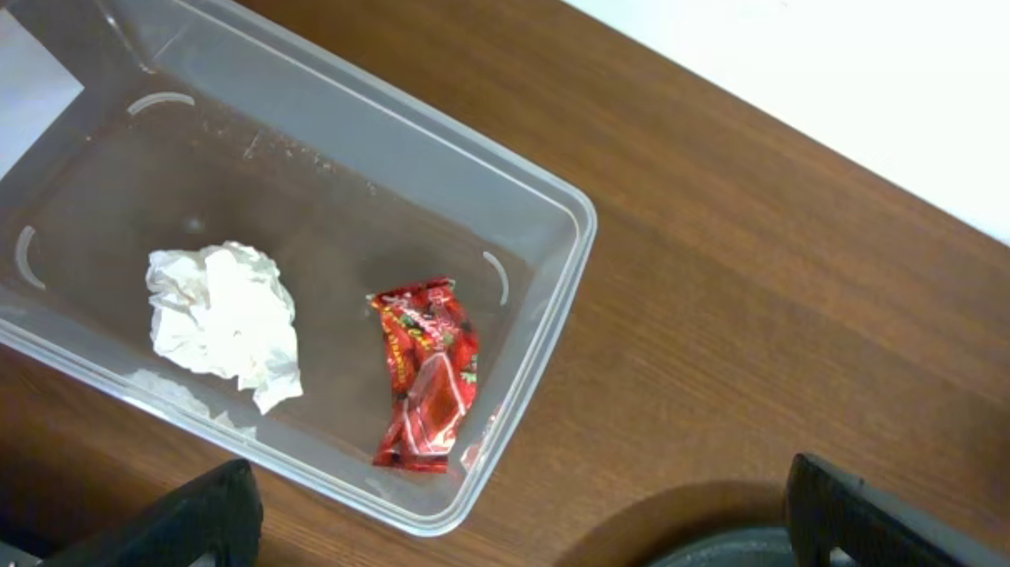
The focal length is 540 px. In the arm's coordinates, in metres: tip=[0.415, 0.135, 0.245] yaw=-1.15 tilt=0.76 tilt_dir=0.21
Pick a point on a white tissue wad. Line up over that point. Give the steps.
White tissue wad: at (222, 332)
Where the gripper would land: (445, 462)
Gap right in the image ≈ -0.126 m
Gap up in the image ≈ 0.067 m
Image right, in the arm's axes = (cos(yaw), sin(yaw)) = (cos(-1.15), sin(-1.15)) = (0.408, -0.913)
Image up, in the arm's axes = (-sin(yaw), cos(yaw)) = (0.913, 0.408)
Move = gap right × image right + gap up × image up = -0.126 × (0.408, -0.913) + 0.067 × (0.913, 0.408) = (0.010, 0.142) m
Target = tip + move = (0.415, 0.135) + (0.010, 0.142) = (0.425, 0.277) m
Distance to move = √(0.010² + 0.142²) = 0.142 m
Lined up to begin with (within 0.02 m)? 0.142 ≥ 0.02, so no
